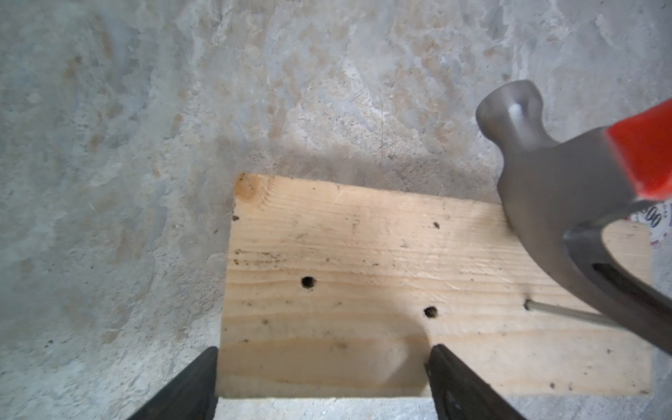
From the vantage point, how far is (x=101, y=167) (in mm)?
133

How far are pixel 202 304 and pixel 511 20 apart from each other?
31.1cm

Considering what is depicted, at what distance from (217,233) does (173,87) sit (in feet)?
0.288

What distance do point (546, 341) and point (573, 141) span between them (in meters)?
0.080

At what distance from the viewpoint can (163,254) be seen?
0.451 feet

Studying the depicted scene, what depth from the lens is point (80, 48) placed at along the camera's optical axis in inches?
5.23

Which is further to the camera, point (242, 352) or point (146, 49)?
point (146, 49)

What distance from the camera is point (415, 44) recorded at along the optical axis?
18.1 cm

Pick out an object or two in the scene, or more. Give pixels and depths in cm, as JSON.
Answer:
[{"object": "pale wooden board", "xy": [363, 254], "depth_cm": 9.5}, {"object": "nail", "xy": [567, 313], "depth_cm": 10.2}]

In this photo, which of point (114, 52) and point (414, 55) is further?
point (414, 55)

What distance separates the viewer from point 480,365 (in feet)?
0.316

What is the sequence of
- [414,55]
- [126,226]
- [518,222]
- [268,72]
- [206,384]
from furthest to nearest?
1. [414,55]
2. [268,72]
3. [126,226]
4. [518,222]
5. [206,384]

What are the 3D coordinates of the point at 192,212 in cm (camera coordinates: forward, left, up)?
(14.2, 8.1, 0.4)

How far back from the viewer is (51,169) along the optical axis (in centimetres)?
12.7

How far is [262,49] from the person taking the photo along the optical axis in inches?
6.15

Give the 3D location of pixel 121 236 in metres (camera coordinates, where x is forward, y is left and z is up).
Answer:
(0.132, 0.115, -0.008)

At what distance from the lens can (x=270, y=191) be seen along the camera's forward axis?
92 mm

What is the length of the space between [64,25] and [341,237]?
191mm
